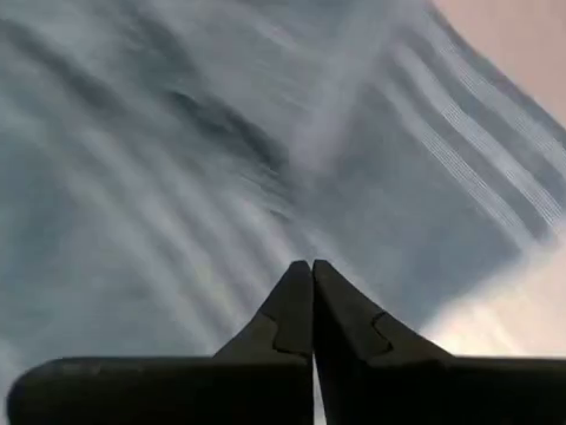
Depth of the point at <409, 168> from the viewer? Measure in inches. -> It's about 7.6 inches away.
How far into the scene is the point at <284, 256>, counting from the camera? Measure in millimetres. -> It's 187 millimetres away.
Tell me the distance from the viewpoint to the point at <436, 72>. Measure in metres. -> The camera is 0.200 metres from the point at <436, 72>.
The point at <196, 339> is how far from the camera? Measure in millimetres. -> It's roughly 184 millimetres from the lens.
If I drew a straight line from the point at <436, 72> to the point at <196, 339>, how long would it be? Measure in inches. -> About 7.1 inches, straight-line.
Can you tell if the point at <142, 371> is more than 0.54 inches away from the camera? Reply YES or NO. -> YES
